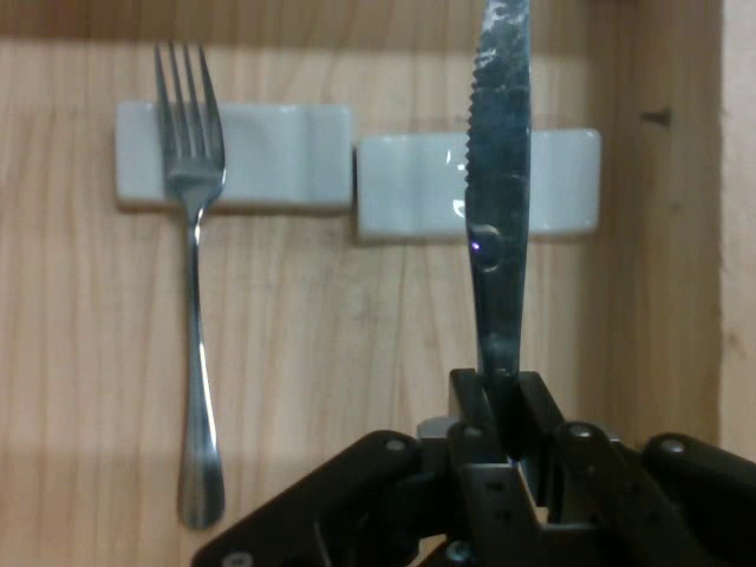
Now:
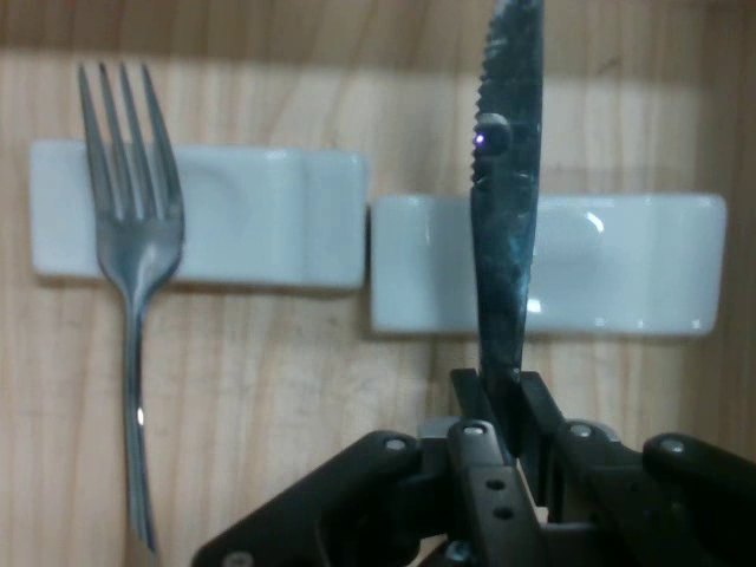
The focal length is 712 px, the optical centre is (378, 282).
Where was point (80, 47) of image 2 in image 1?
[144, 38]
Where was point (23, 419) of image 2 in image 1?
[108, 309]
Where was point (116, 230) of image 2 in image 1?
[177, 166]
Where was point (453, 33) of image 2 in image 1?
[413, 24]
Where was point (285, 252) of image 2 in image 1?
[297, 180]
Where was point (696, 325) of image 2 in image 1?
[587, 222]
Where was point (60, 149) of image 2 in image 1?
[137, 107]
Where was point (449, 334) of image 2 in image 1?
[415, 239]
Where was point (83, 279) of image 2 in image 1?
[152, 204]
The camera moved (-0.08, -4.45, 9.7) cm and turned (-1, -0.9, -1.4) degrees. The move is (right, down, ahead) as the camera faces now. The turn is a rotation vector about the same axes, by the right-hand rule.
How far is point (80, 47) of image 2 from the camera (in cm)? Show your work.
In image 1: (144, 38)
Lens distortion: small
Without the rotation = (144, 38) rotated by (1, 0.9, 1.4) degrees = (161, 20)
Shift in x = 161 - 80 = 81 px
Pixels from centre = 161 - 378 = -217 px
Depth = (focal length * move right - pixels from centre * move ahead) / shift = (712 * (-0.08) - (-217) * 9.7) / 81 = (-56.96 - (-2104.9)) / 81 = 2047.94 / 81 = 25.3 cm
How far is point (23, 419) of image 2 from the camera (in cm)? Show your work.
In image 1: (108, 309)
Lens distortion: small
Without the rotation = (108, 309) rotated by (1, 0.9, 1.4) degrees = (120, 290)
Shift in y = 290 - 419 = -129 px
Pixels from centre = 290 - 282 = 8 px
Depth = (focal length * move down - pixels from centre * move ahead) / shift = (712 * (-4.45) - 8 * 9.7) / (-129) = (-3168.4 - 77.6) / (-129) = -3246 / (-129) = 25.2 cm
